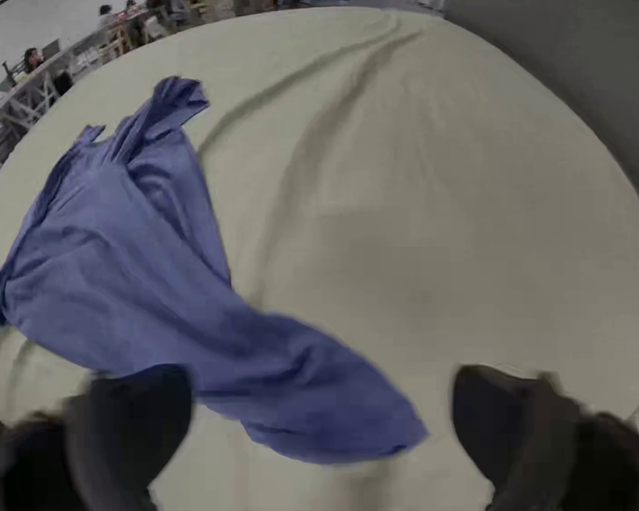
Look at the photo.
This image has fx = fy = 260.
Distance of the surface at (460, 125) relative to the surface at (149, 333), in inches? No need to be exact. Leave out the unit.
16

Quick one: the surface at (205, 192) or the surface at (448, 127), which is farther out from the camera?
surface at (448, 127)

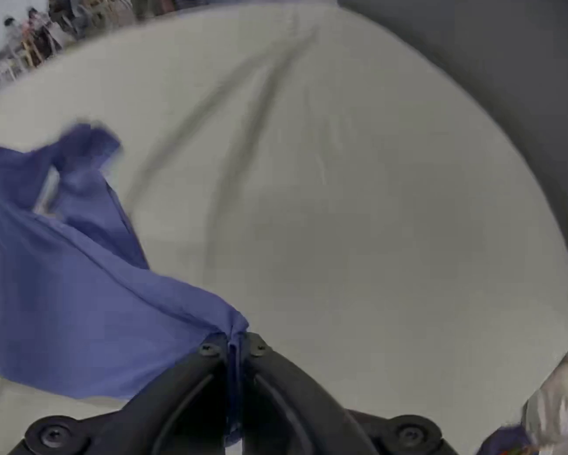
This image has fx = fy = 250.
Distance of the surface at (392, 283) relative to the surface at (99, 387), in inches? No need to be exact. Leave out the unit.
12

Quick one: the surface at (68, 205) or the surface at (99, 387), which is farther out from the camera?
surface at (68, 205)

